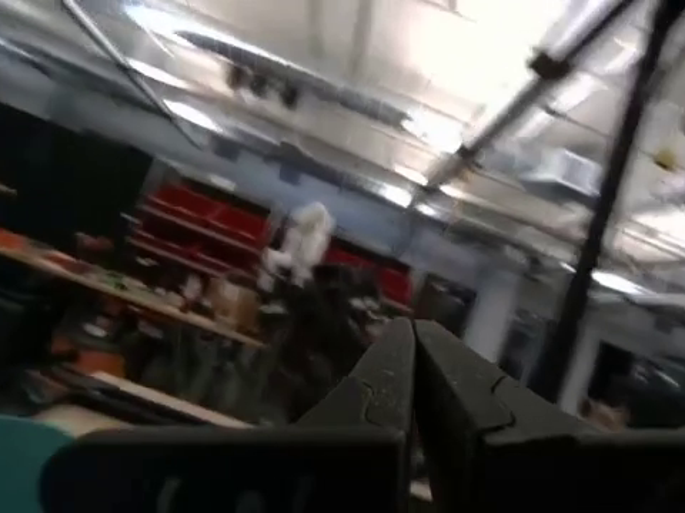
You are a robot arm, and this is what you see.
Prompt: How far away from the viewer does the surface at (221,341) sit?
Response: Around 318 cm.

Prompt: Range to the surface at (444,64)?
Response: Around 300 cm.

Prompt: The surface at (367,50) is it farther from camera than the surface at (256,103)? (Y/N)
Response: N.

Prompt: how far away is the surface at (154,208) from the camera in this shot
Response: Around 372 cm.

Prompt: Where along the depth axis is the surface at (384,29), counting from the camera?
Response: Around 295 cm.

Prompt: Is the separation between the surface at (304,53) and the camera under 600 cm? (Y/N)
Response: Y.

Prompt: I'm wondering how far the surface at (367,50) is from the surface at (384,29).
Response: Around 29 cm.

